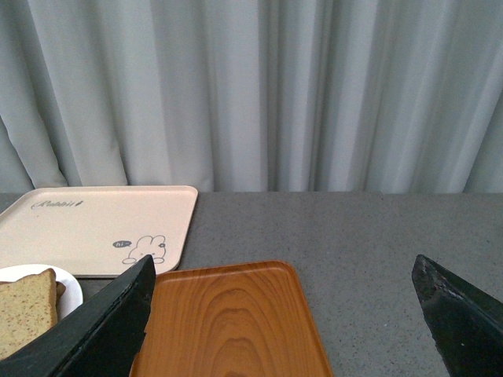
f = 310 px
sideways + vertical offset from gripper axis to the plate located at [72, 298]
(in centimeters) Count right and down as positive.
(-24.9, 26.3)
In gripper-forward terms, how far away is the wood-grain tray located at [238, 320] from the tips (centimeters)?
19.7
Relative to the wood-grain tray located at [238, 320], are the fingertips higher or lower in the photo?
higher
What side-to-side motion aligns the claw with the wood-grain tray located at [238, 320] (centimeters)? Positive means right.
-2.6
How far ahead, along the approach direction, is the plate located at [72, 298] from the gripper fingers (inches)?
8.4
